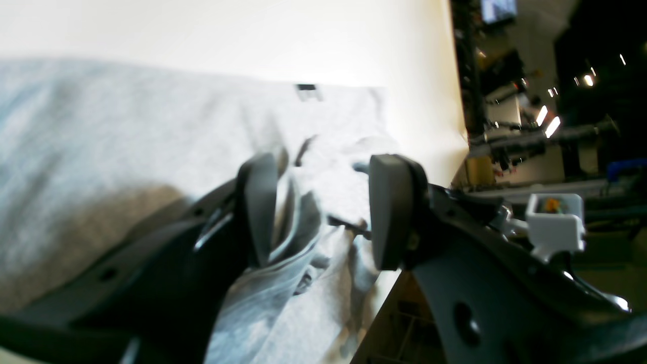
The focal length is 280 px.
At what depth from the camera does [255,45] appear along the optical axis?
0.19m

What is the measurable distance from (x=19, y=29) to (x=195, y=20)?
7.8 cm

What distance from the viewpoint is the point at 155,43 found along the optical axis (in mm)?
139

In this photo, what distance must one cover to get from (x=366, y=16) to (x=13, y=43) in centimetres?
33.4

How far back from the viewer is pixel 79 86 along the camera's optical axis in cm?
11.5

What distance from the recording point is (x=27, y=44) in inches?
3.96

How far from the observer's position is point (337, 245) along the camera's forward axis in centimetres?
26.8

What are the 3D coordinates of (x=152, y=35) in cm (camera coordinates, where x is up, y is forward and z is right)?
(7.6, 13.8, -8.9)

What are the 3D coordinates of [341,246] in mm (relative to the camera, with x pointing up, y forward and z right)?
(-61, 275, 13)

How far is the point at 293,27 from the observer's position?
228 mm

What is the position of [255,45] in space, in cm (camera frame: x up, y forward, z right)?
(9.8, 19.2, -5.2)

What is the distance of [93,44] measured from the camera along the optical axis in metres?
0.12

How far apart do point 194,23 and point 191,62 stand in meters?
0.02

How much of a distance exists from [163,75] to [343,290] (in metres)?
0.23

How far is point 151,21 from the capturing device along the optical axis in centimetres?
13.7

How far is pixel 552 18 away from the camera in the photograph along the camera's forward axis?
2.95 metres
